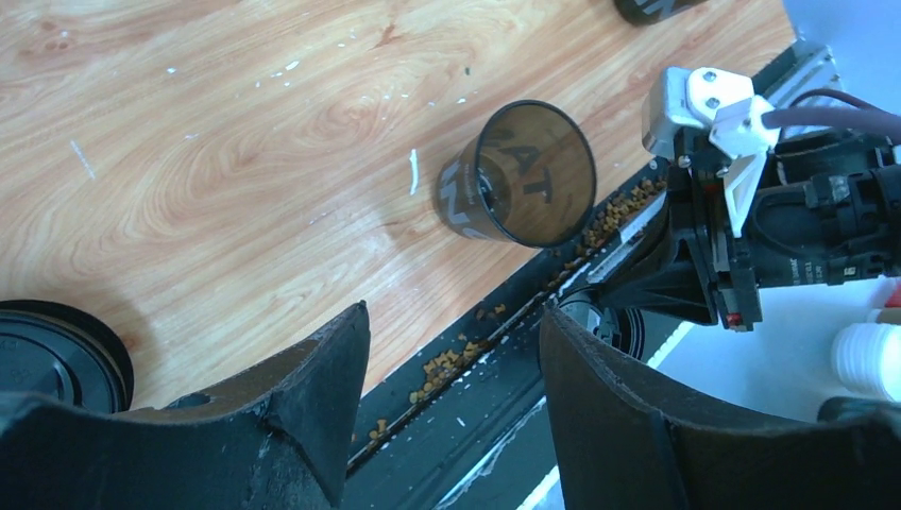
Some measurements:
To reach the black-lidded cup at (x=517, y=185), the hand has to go right.
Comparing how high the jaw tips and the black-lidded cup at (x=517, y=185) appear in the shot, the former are lower.
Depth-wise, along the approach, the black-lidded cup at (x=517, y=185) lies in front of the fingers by 7.4 in.
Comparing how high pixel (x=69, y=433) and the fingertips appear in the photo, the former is lower.
